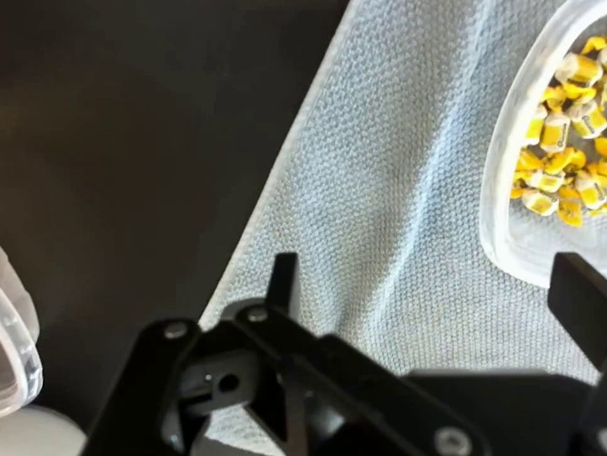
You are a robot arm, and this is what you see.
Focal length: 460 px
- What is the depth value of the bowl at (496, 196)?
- 9.6 inches
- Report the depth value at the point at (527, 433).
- 3.1 inches
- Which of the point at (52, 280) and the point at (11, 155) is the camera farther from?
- The point at (52, 280)
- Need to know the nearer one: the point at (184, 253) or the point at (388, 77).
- The point at (388, 77)
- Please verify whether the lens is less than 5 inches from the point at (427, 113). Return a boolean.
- False
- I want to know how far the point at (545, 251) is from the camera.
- 11.8 inches
